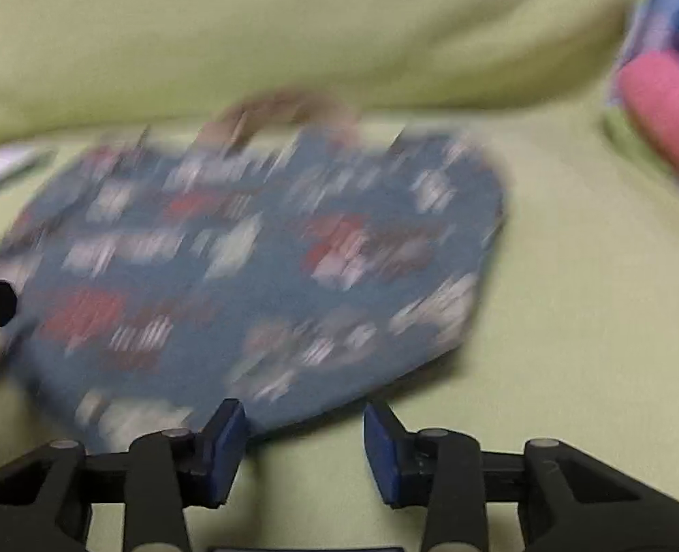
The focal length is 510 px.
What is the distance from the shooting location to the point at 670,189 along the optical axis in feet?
1.428

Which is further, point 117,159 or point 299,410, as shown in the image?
point 117,159

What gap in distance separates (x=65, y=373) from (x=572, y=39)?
23.44 inches

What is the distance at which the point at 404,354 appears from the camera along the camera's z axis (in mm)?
178

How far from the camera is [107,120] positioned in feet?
1.915

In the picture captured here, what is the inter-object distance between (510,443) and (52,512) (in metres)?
0.156

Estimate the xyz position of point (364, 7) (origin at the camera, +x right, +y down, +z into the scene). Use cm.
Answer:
(3.0, -29.4, 50.3)

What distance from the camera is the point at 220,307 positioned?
210 millimetres

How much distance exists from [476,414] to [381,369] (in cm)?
4.5

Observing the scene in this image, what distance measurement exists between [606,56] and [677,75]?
0.103m

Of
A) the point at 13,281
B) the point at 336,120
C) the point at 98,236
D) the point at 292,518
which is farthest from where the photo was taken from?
the point at 336,120

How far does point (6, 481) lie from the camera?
6.5 cm

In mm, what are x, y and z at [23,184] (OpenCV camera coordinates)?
(-305, -92, 422)

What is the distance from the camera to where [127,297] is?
0.215 metres

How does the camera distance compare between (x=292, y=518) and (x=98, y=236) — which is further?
(x=98, y=236)

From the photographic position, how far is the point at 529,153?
1.546ft

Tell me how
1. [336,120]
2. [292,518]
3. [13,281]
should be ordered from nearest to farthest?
[292,518], [13,281], [336,120]

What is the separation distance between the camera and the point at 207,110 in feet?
1.856

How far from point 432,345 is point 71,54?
598mm

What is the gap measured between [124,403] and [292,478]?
0.210 feet

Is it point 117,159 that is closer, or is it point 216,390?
point 216,390

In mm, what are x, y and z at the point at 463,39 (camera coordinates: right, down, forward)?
(141, -265, 516)

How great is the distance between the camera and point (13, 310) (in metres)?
0.184
